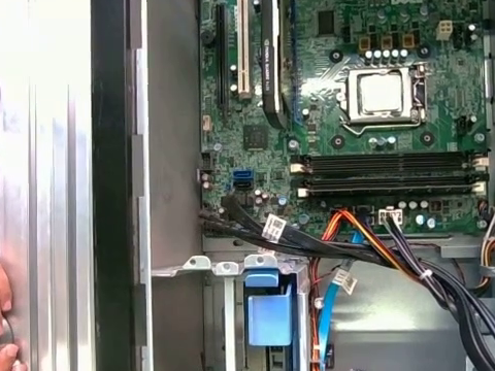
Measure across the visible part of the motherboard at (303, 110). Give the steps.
Physical span ≈ 24.3 cm
Edge pixels: (202, 110), (485, 110)
Span in pixels = 485 − 202 = 283 px
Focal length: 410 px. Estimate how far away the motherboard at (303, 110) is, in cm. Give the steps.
Distance = focal length × physical span / span in pixels = 410 × 24.3 / 283 = 35.2 cm
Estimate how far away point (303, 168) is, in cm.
33.9
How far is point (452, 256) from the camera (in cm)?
34.9
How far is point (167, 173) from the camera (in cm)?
28.0
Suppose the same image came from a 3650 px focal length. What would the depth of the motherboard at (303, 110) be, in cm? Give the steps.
Distance = focal length × physical span / span in pixels = 3650 × 24.3 / 283 = 313.4 cm
